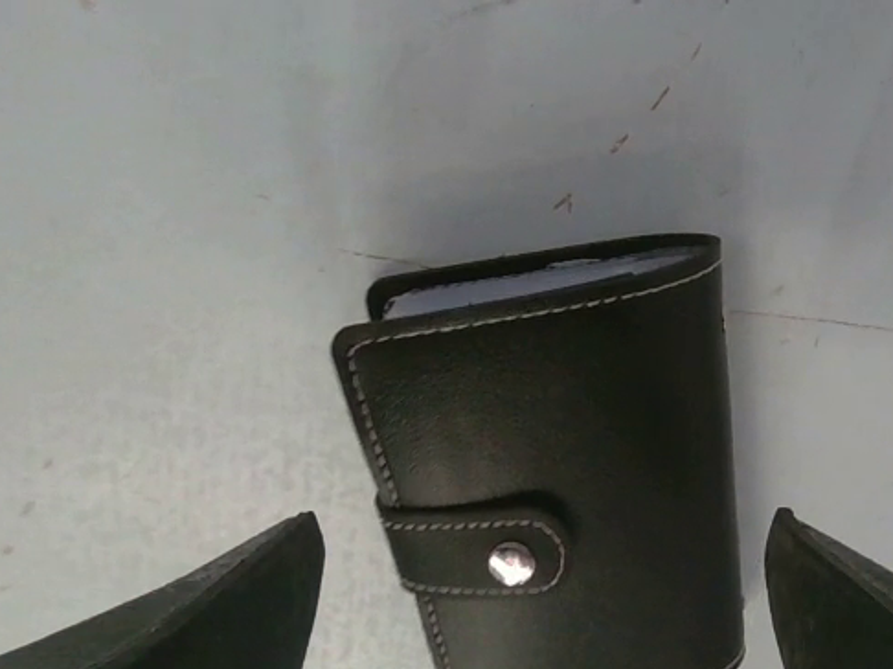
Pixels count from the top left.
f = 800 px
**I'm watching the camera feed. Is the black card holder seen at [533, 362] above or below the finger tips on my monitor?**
above

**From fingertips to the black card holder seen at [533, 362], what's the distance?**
32 mm

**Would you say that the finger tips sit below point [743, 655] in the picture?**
no

